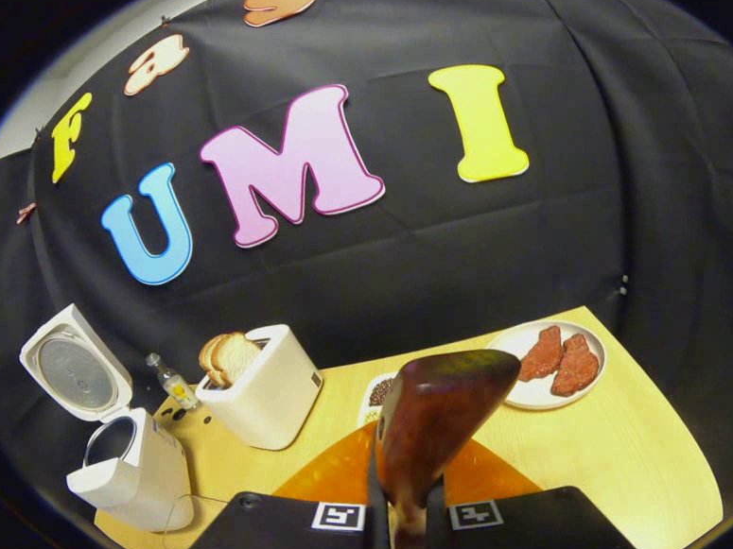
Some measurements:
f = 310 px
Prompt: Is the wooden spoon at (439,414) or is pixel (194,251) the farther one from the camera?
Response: pixel (194,251)

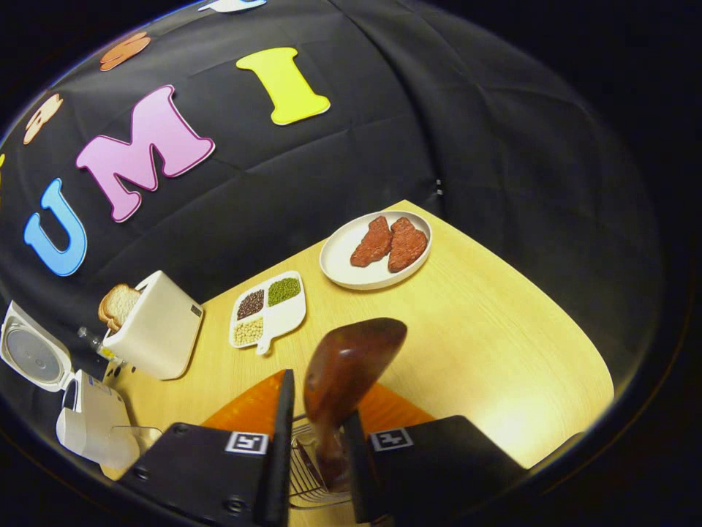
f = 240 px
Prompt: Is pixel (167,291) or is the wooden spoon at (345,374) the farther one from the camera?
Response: pixel (167,291)

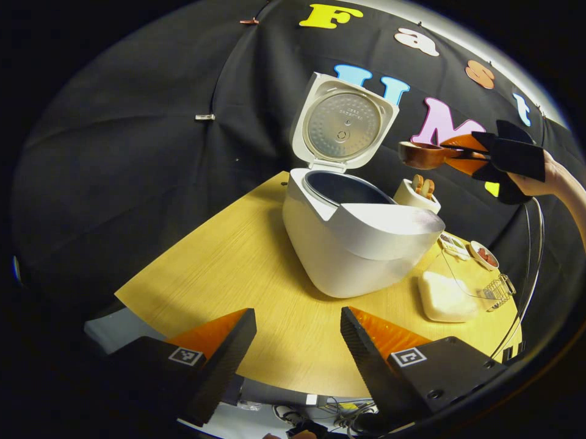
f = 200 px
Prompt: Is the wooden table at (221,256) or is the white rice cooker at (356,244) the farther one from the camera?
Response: the wooden table

